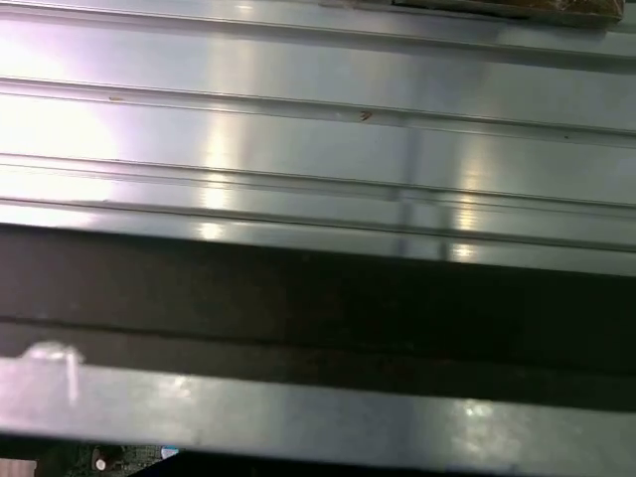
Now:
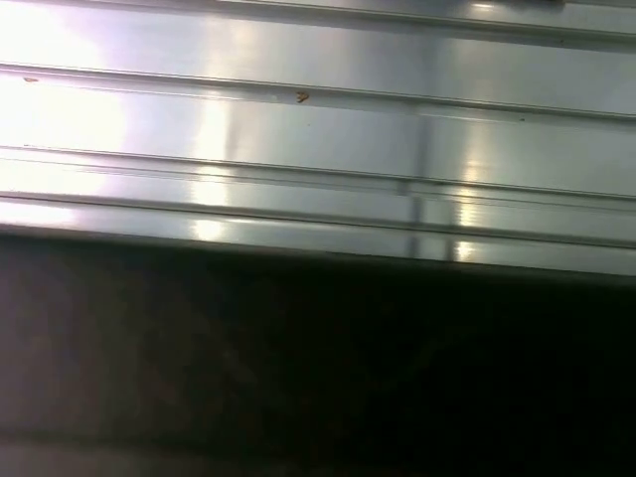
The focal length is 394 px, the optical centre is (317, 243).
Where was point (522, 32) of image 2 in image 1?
[561, 57]
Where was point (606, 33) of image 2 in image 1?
out of view
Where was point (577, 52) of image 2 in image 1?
[611, 75]
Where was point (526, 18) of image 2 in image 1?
[565, 45]
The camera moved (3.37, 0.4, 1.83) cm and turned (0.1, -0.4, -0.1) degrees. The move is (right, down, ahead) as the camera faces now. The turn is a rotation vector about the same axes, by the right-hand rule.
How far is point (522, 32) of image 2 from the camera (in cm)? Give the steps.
Match in image 1: (561, 57)
Lens distortion: small
With the camera's turn undone = (561, 57) rotated by (-0.1, 0.4, 0.1) degrees = (565, 57)
Parallax in x = 565 - 522 = 43 px
Pixels from centre = 565 - 317 = 248 px
Depth = (focal length * move right - pixels from centre * move ahead) / parallax = (394 * 3.37 - 248 * 1.83) / 43 = (1327.78 - 453.84) / 43 = 873.94 / 43 = 20.3 cm
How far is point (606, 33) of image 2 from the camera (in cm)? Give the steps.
Match in image 1: out of view, so can't triangulate
Depth by eye ≈ 19.4 cm
